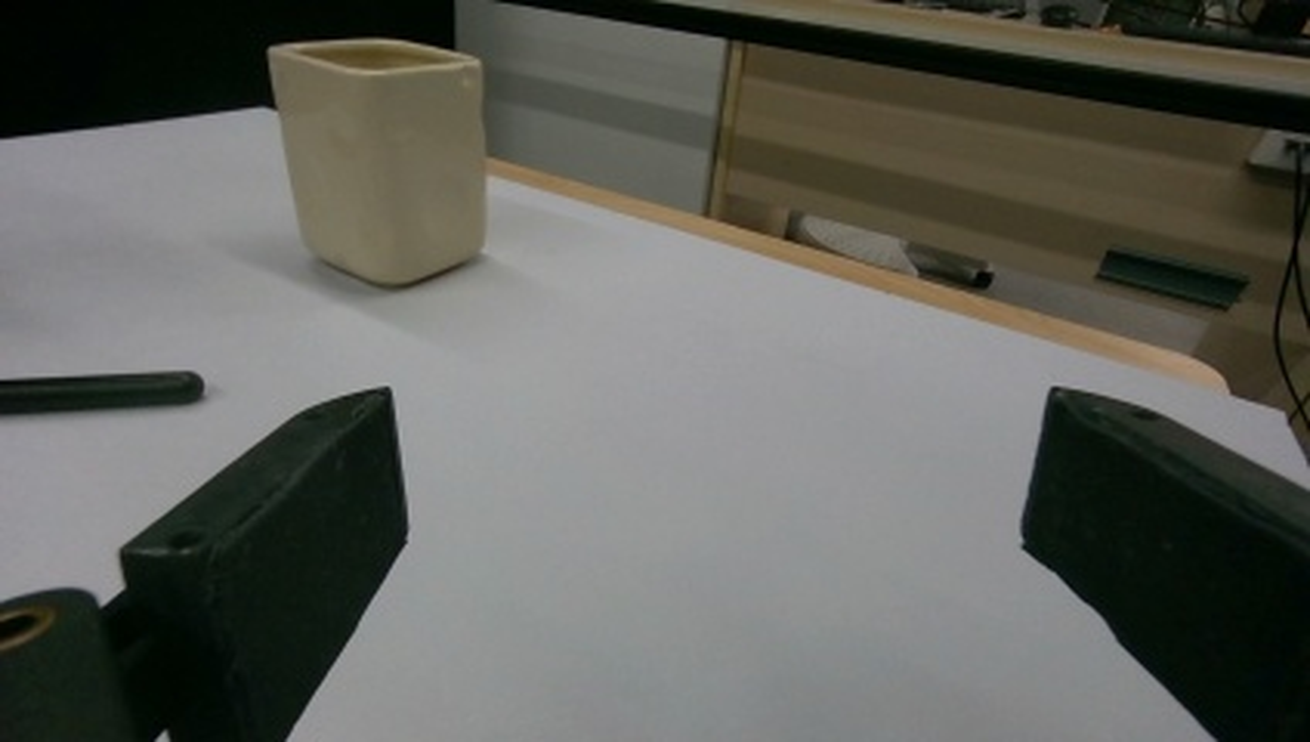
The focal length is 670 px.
Is the beige square cup more than 50 millimetres wide, edge to edge? yes
